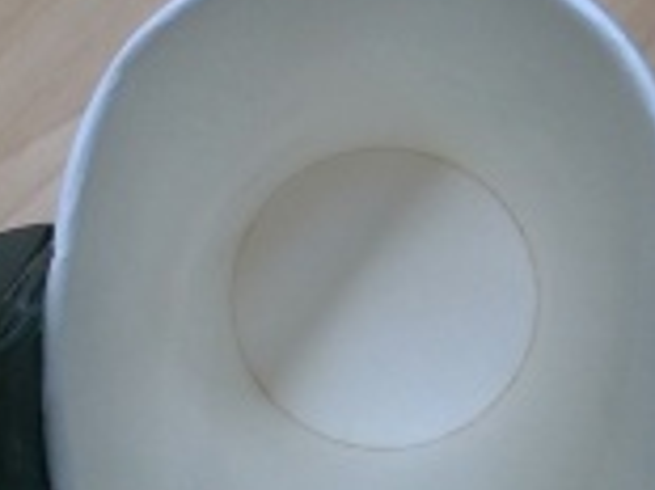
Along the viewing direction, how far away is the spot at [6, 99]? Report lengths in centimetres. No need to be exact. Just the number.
24

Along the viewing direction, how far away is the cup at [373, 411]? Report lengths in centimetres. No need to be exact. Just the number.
15

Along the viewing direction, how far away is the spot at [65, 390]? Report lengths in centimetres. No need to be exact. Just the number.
9

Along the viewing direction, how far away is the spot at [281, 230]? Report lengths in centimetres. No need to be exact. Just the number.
15

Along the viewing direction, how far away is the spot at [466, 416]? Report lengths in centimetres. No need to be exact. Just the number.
15

